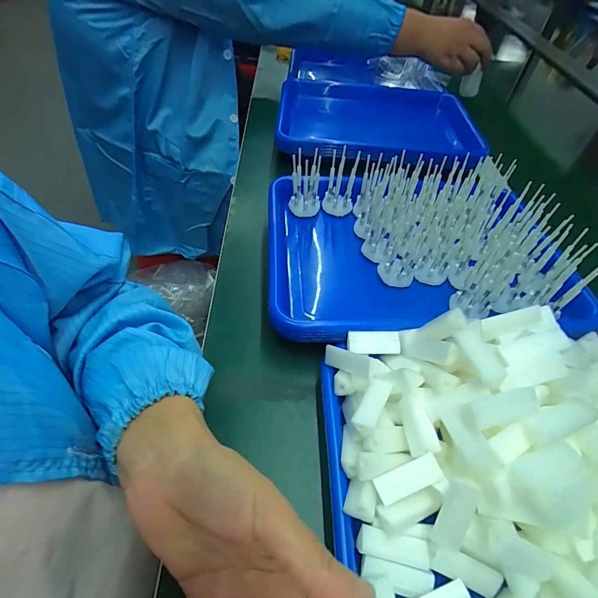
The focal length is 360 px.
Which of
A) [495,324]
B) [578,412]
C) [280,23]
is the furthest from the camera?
[280,23]

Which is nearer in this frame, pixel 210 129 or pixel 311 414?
pixel 311 414

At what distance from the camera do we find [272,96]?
78.3 centimetres

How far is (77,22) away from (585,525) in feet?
3.630

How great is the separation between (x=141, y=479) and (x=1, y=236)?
16.9 cm

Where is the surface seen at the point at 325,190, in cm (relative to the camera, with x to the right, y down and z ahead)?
(3.5, -14.2, 48.6)

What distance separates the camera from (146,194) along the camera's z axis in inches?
40.19

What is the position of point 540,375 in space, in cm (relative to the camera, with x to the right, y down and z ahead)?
(17.1, 5.5, 25.2)

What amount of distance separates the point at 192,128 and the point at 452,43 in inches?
23.30

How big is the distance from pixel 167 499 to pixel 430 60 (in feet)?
3.116

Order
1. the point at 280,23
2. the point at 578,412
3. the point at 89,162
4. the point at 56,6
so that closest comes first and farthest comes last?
the point at 578,412
the point at 280,23
the point at 56,6
the point at 89,162

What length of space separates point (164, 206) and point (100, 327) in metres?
0.861

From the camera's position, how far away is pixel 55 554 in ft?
0.592

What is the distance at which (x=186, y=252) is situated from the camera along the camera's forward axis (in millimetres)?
1145

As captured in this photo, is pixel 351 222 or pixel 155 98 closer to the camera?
pixel 351 222

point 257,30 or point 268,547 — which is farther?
point 257,30

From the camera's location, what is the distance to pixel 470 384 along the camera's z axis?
256mm

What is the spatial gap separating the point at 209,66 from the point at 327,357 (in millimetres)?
829

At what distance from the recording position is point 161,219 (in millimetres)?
1075

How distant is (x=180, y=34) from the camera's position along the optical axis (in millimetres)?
799

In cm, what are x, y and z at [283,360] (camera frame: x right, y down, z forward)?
(-1.5, 6.3, 35.4)

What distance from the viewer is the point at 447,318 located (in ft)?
0.921

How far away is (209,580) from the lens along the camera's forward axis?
0.180 m
